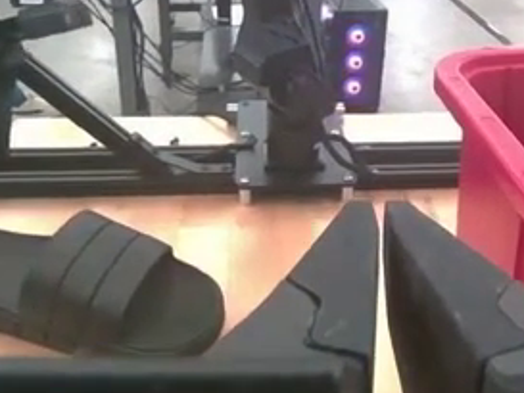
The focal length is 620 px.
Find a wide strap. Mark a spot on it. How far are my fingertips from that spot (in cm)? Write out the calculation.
Where the fingertips would meet: pixel (385, 236), depth ≈ 10.9 cm
Wide strap: pixel (98, 259), depth ≈ 45.7 cm
Ahead = object depth − fingertip depth = 45.7 − 10.9 = 34.8 cm
Right of the fingertips ≈ -17.7 cm
Down from the fingertips ≈ 7.7 cm
Total distance = √(ahead² + right² + down²) = √(34.8² + (-17.7)² + 7.7²) = 39.8 cm
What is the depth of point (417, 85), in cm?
314.4
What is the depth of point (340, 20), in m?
2.777
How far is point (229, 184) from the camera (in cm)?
66.0
